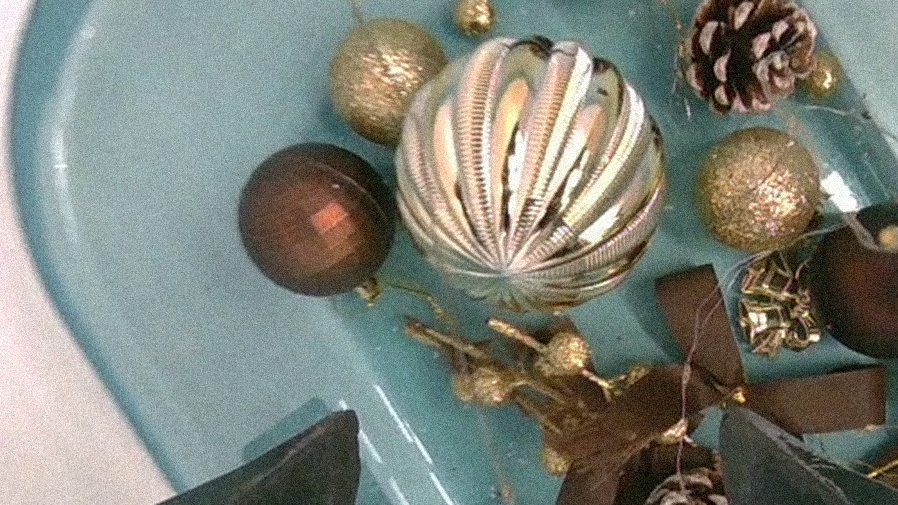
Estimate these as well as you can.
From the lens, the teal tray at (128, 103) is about 18 centimeters away.
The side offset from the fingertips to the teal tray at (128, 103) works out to 11 centimeters left.
